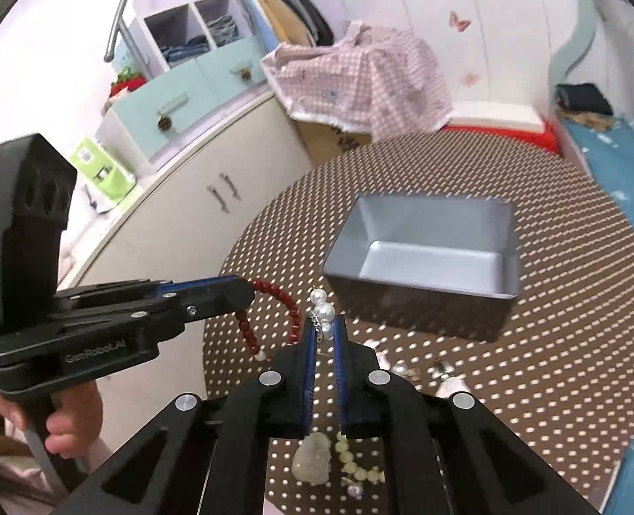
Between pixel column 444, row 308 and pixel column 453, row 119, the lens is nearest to pixel column 444, row 308.
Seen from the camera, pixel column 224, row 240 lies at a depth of 37 inches.
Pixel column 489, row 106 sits 43 inches from the camera.
